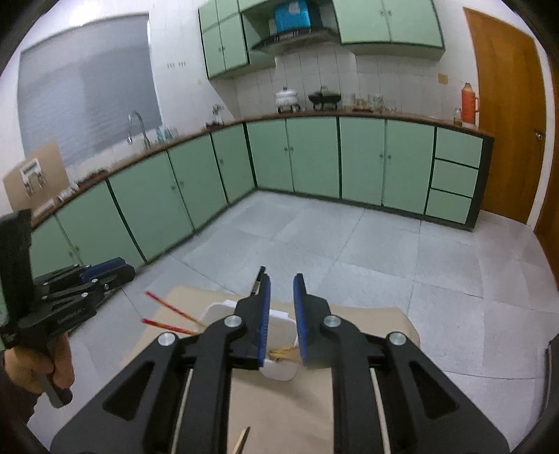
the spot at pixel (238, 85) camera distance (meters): 2.2
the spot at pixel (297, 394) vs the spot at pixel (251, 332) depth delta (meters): 0.2
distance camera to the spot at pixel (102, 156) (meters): 1.3
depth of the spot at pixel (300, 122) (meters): 1.6
